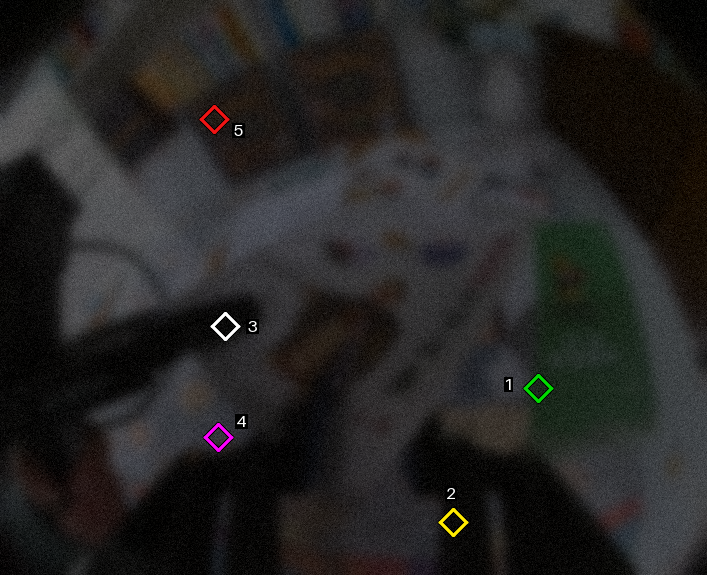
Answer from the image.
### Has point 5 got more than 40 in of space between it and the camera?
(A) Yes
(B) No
B

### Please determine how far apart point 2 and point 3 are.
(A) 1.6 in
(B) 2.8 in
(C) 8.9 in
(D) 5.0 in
D

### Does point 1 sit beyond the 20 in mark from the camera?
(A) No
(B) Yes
A

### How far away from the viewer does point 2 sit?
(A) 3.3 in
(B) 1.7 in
B

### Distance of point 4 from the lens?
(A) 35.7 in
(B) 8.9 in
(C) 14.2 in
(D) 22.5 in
B

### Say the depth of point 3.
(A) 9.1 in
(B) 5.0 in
B

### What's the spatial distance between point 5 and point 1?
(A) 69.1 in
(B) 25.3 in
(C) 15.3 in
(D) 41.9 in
B

